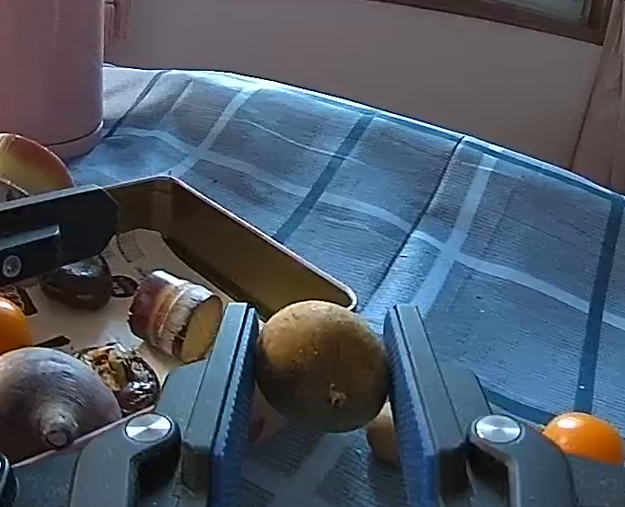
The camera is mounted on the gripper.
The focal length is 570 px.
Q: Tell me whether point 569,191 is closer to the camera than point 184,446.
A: nope
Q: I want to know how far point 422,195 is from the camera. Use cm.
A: 38.9
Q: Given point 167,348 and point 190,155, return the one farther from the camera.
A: point 190,155
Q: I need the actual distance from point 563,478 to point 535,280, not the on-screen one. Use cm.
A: 28.7
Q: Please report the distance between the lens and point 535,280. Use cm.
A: 33.6
